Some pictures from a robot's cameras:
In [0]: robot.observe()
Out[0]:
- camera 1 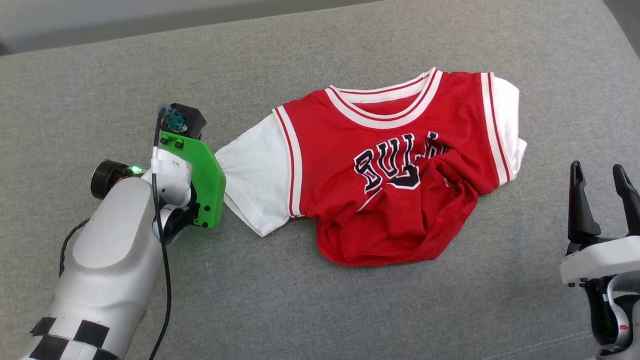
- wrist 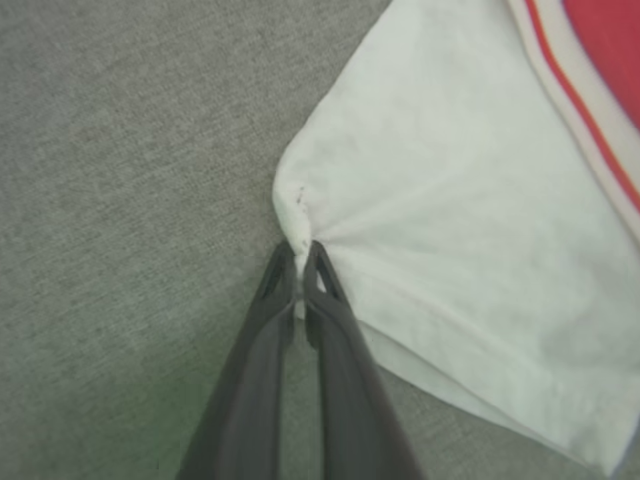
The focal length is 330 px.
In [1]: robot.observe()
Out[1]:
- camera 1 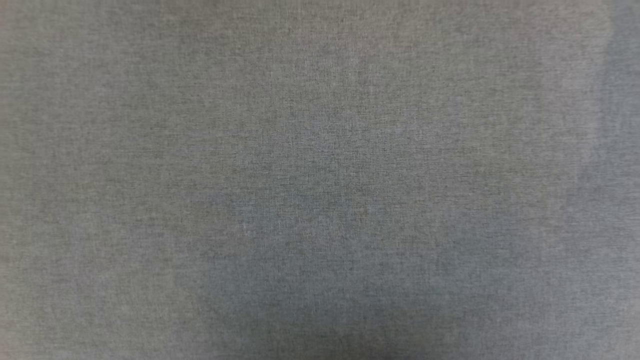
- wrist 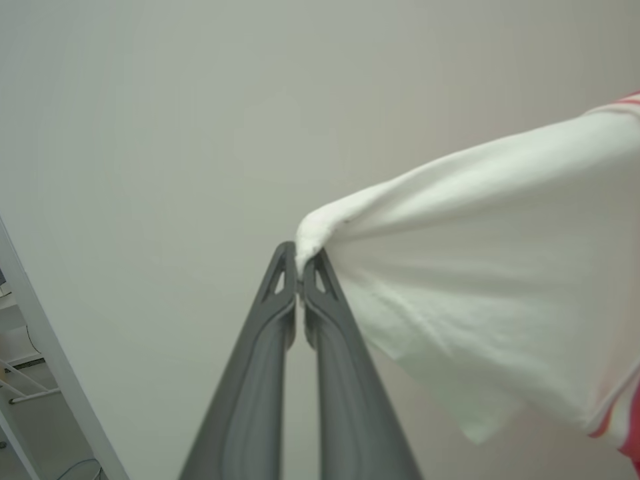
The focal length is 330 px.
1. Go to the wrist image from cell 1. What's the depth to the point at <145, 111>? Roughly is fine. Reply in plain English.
28cm, roughly.
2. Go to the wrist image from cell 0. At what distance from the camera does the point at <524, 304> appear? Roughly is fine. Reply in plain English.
11cm or so.
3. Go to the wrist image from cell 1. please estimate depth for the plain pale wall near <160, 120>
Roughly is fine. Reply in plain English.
Estimated at 29cm.
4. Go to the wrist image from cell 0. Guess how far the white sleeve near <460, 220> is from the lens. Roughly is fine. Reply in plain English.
11cm, roughly.
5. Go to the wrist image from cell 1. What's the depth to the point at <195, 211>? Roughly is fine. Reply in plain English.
Its depth is about 31cm.
